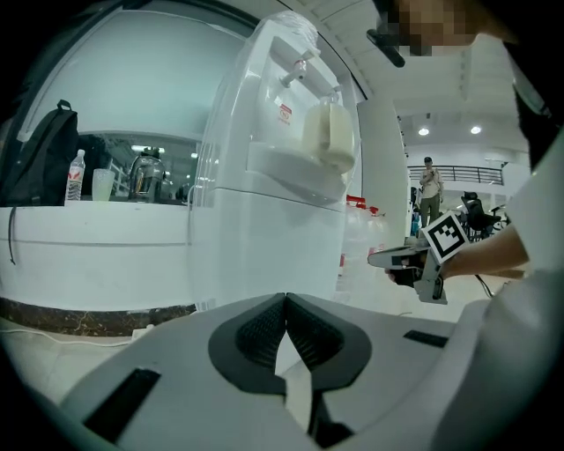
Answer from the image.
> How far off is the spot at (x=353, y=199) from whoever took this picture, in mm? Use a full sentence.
Along the camera's viewing axis, the spot at (x=353, y=199) is 524 mm out.
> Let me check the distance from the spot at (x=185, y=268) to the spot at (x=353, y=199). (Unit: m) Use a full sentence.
Going straight from the spot at (x=185, y=268) to the spot at (x=353, y=199) covers 0.656 m.
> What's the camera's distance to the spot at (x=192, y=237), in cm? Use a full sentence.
The estimated depth of the spot at (x=192, y=237) from the camera is 32.4 cm.
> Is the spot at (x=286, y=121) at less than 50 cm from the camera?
yep
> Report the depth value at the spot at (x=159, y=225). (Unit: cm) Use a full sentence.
From the lens, the spot at (x=159, y=225) is about 27.9 cm away.
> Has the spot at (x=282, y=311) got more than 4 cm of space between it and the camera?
yep
